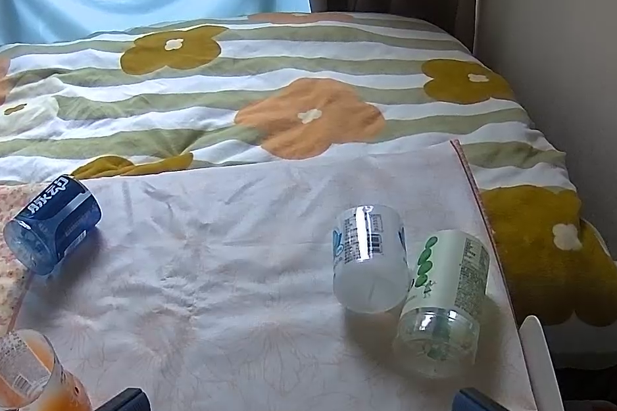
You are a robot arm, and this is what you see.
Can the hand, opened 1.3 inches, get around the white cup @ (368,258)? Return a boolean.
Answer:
False
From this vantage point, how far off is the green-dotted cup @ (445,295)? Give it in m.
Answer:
Approximately 0.338 meters
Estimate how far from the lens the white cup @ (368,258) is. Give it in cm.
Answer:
Approximately 36.7 centimeters
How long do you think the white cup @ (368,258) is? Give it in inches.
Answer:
Approximately 3.6 inches
